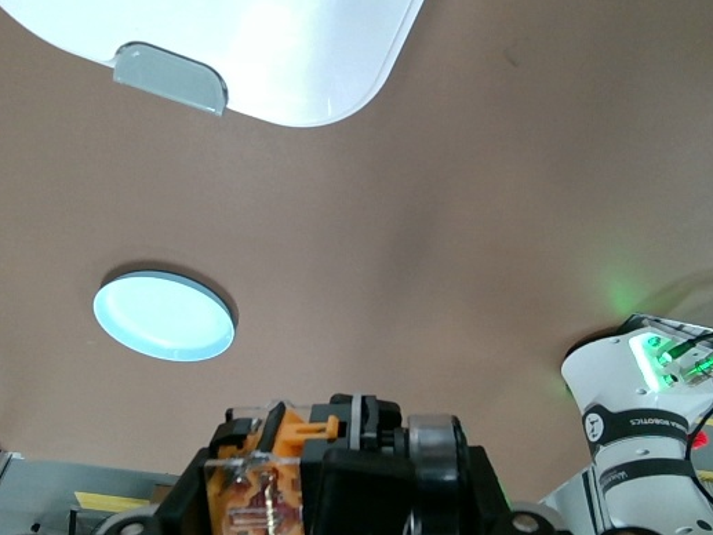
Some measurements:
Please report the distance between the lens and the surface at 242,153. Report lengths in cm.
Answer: 54.5
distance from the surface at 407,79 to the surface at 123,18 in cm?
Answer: 25.3
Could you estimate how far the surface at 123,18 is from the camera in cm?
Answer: 29.5
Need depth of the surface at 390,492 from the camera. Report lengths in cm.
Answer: 12.8
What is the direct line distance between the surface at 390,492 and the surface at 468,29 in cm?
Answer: 41.1
